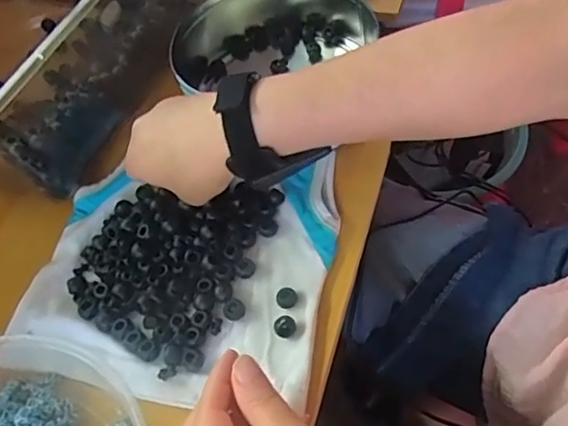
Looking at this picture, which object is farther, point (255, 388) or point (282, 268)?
point (282, 268)

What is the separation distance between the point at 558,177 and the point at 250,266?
2.611 feet

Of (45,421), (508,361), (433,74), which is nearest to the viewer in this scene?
(433,74)

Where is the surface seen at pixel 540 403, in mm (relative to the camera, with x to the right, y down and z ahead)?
(215, 160, 451)

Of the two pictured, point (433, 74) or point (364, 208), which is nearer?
point (433, 74)

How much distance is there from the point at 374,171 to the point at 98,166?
10.04 inches

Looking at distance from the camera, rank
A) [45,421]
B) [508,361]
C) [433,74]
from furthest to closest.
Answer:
[508,361]
[45,421]
[433,74]

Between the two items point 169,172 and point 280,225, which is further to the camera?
point 280,225

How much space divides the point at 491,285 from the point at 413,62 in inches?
9.72

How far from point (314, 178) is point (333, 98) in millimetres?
141

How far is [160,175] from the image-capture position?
1.359 ft

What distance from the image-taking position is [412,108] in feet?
1.12

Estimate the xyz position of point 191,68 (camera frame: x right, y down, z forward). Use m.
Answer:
(-0.097, -0.153, 0.585)

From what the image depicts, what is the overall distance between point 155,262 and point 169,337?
62 millimetres

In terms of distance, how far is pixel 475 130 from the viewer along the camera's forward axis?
0.36m

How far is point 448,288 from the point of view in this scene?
0.48m

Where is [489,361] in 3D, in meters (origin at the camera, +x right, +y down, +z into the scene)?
(0.182, 0.131, 0.477)

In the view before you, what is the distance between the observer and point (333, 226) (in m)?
0.45

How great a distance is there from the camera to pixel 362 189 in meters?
0.48

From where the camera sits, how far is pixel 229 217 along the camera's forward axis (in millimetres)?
475

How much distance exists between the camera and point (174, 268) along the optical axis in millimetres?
451

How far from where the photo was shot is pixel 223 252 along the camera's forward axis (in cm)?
45.1

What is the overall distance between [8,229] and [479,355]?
1.503 ft
